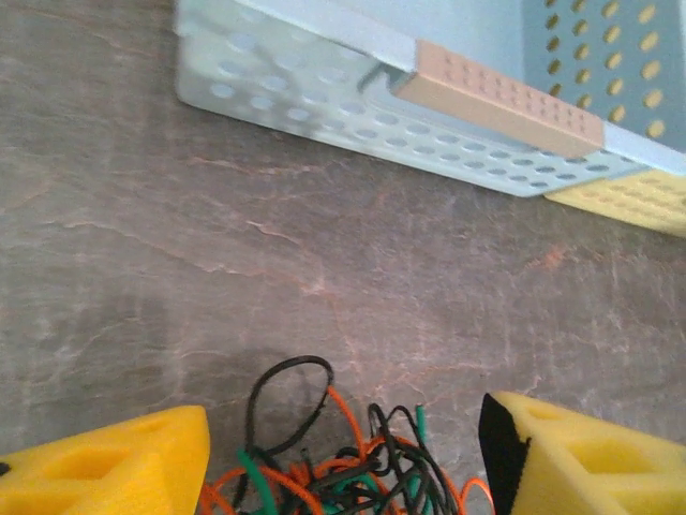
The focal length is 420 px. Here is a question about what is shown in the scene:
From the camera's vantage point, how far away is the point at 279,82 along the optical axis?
0.454ft

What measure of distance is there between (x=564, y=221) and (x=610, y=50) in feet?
0.317

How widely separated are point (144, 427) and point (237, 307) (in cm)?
8.8

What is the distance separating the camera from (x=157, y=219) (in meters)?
0.156

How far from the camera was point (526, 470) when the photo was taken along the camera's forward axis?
0.232ft

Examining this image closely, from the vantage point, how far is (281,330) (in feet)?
0.562

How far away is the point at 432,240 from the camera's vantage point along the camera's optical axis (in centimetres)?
21.3

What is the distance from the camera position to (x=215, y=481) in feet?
0.500

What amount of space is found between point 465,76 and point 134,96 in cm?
12.1

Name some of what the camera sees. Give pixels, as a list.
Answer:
- cables [343, 467]

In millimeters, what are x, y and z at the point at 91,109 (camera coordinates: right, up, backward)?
(-89, 54, -151)

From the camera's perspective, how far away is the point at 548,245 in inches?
9.93

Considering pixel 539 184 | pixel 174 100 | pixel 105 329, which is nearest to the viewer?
pixel 105 329

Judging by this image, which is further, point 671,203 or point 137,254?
point 671,203

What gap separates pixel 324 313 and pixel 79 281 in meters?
0.092

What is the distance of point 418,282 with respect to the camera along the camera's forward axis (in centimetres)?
20.5

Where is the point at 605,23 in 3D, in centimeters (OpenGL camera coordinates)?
(13.7, 12.1, -21.4)

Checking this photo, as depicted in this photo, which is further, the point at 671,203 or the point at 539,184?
the point at 671,203
